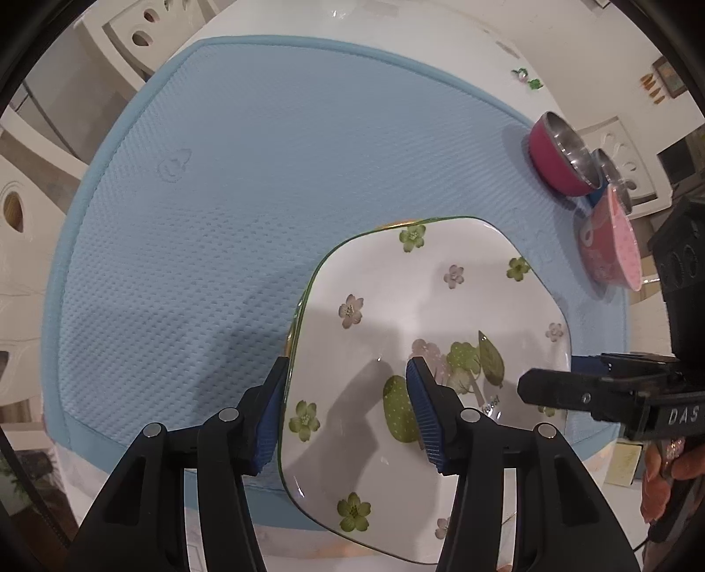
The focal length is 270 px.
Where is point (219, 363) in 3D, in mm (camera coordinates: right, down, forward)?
(-79, 41, 148)

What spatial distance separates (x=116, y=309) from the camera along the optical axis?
0.443ft

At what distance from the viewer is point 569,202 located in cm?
26.5

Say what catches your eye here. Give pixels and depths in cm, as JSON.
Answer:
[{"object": "blue mat", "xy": [246, 185], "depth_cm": 17.1}, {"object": "square floral plate", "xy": [423, 335], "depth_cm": 14.4}]

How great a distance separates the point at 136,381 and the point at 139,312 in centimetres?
4.6

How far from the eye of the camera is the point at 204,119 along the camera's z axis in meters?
0.172

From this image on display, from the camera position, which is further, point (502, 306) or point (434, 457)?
point (502, 306)

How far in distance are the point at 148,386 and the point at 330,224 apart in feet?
0.541

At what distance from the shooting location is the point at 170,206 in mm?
156

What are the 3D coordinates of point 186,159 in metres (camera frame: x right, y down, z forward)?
(-0.126, -0.105, 0.164)

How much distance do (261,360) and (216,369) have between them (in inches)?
1.16

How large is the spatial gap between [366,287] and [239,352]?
3.40 inches

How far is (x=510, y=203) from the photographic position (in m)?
0.227

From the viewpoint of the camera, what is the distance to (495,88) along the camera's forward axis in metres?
0.293

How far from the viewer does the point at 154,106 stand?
0.535 ft

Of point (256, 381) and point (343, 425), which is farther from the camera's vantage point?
point (256, 381)

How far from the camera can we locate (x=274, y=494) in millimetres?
140

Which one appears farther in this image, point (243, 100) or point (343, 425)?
point (243, 100)
